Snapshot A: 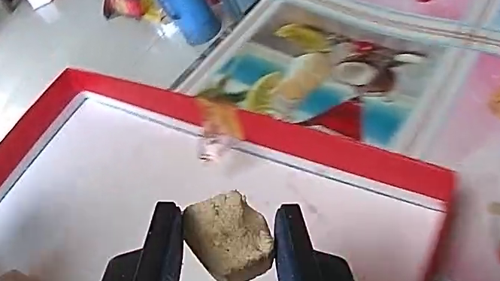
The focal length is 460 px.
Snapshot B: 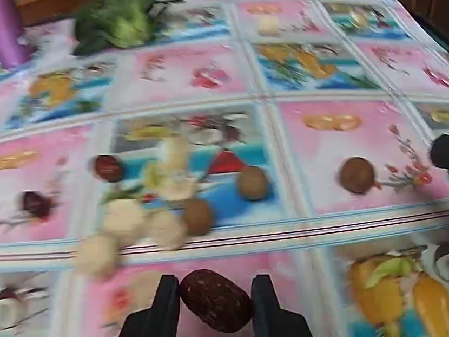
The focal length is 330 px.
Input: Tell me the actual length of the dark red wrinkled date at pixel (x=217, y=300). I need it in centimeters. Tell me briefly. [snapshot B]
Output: Roughly 2.8 cm at its longest.
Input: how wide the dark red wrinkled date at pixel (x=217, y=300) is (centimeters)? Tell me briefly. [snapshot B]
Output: About 1.8 cm.
